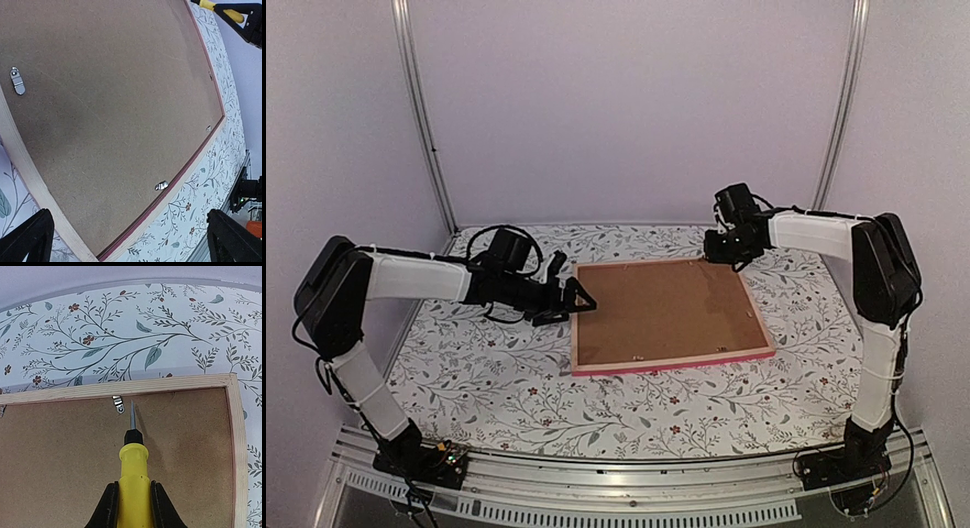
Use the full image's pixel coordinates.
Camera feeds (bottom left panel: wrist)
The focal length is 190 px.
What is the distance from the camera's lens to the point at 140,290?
0.809 feet

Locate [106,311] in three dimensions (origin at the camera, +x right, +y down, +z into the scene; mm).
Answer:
(-35, -122, 246)

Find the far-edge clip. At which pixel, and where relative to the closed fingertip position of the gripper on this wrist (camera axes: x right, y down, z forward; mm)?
(118,403), offset (-15, -45, 99)

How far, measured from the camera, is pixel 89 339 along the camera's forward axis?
0.237 metres

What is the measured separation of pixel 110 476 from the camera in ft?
0.571

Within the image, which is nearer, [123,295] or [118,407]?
[118,407]

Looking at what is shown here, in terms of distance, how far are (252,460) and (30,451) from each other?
0.256 metres

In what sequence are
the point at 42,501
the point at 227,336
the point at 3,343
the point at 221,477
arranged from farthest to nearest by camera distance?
the point at 3,343, the point at 227,336, the point at 42,501, the point at 221,477

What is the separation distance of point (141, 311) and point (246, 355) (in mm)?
150

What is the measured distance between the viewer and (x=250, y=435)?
0.172m

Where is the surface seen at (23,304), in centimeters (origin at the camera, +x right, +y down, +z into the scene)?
(-21.1, -18.1, 29.3)

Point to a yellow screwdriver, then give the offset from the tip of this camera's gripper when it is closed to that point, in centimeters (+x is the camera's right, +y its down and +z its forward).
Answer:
[133, 468], offset (-0.1, -1.3, 0.4)

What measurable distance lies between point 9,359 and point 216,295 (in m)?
0.341

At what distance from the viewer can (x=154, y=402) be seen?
0.187 meters

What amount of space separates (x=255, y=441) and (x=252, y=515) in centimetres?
8.6

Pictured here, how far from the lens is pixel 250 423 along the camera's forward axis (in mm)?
175

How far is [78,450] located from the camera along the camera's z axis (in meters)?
0.187

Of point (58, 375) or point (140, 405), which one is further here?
point (58, 375)

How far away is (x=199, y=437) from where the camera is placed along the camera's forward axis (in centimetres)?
17.0
